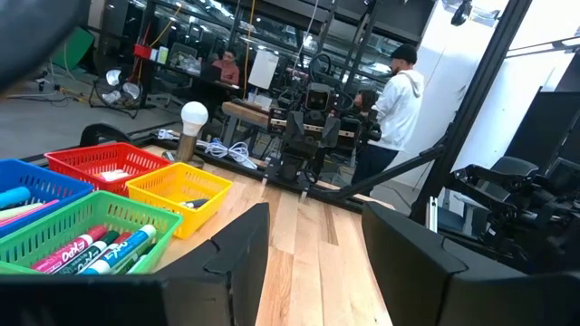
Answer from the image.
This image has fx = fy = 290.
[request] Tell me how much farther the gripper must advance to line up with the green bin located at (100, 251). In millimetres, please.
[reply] Around 174 mm.
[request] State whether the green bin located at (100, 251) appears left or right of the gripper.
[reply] Left.
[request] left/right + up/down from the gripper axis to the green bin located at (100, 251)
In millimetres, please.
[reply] 224 mm to the left / 144 mm down.
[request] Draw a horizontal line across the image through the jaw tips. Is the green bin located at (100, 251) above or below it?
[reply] Below.
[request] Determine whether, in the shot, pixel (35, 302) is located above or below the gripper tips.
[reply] Below.
